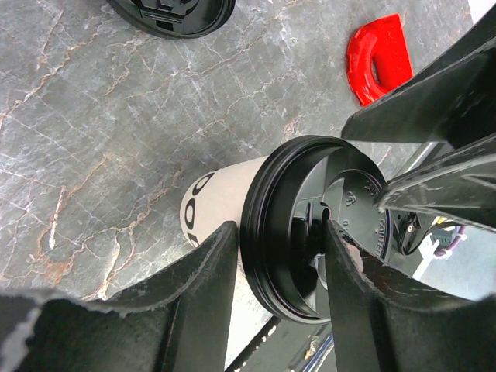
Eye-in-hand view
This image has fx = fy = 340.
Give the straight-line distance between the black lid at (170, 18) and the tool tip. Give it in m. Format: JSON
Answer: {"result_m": 0.157}
